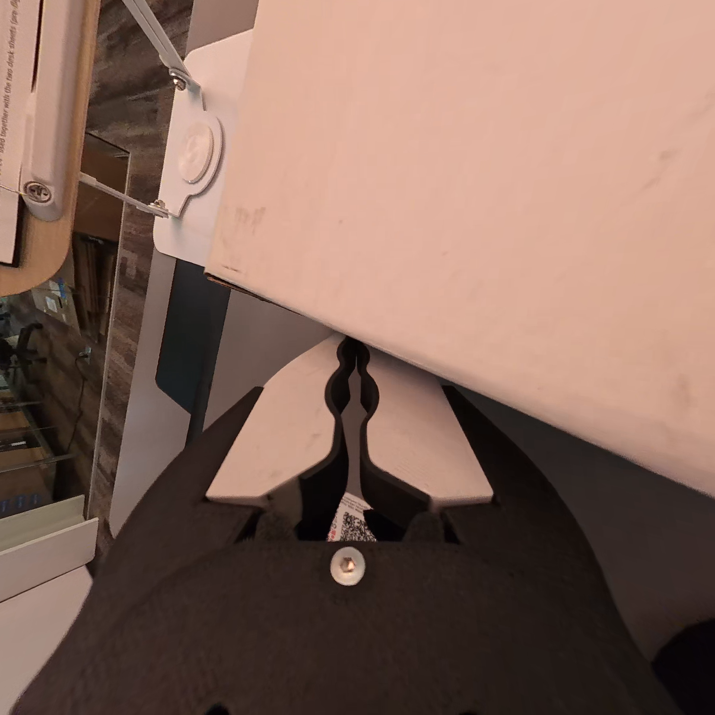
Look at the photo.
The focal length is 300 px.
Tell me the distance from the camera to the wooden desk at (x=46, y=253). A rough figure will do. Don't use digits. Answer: Twenty centimetres.
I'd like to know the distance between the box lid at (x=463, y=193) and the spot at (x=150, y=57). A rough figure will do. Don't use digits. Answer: Two hundred ninety-one centimetres.
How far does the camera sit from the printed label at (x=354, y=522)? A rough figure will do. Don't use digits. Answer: Twenty-three centimetres.
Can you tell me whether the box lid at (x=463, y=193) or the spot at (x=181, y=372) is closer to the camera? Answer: The box lid at (x=463, y=193).
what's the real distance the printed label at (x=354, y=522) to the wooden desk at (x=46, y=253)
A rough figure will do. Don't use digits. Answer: Twenty-nine centimetres.
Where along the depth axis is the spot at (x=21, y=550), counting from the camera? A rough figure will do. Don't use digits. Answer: Two hundred nine centimetres.
